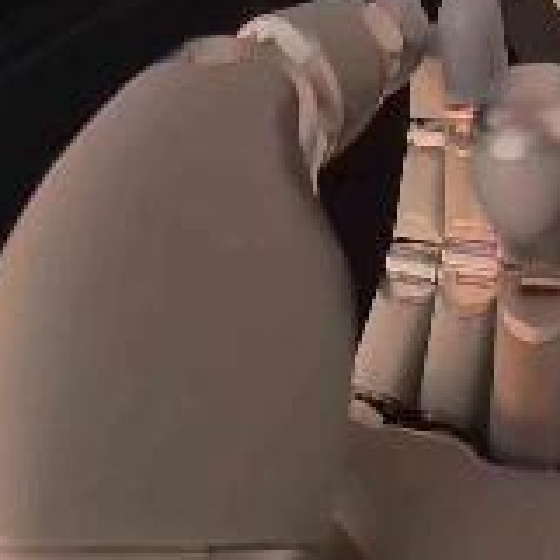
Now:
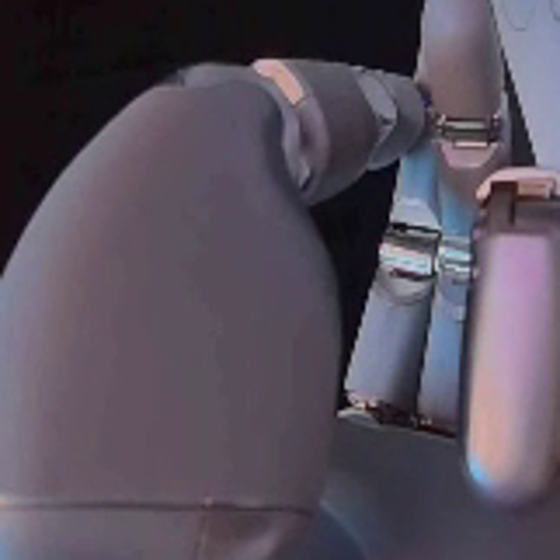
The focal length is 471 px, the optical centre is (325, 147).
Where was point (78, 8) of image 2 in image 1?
[80, 64]
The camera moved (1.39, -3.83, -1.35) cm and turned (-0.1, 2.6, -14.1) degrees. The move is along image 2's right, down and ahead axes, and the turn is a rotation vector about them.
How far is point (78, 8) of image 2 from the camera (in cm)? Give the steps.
Same point in image 1: (80, 64)
Lens distortion: too large to triangulate
Depth ≈ 102.0 cm
